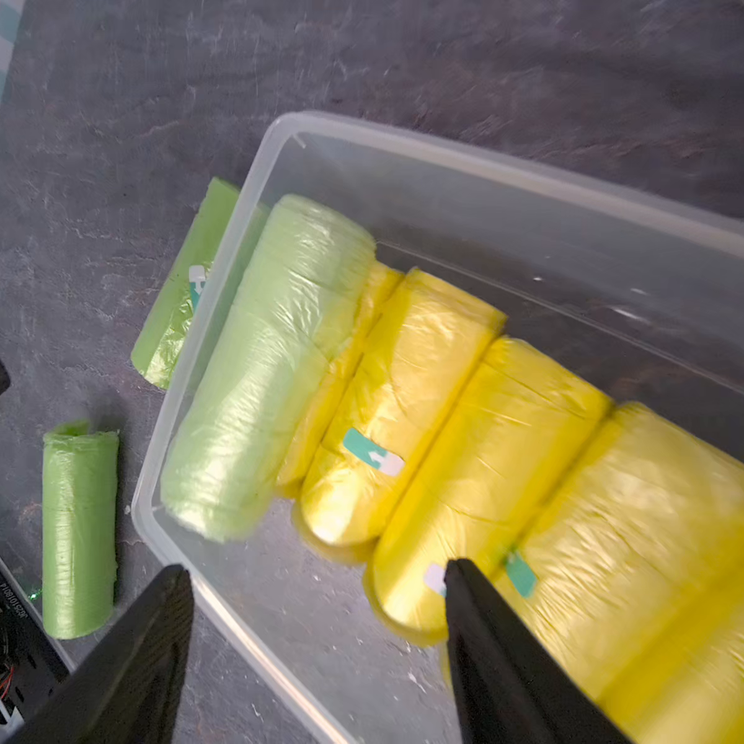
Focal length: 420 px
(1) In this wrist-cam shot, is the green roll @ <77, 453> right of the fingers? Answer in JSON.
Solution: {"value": false}
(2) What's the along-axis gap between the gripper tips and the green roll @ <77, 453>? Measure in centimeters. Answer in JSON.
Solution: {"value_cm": 18.4}
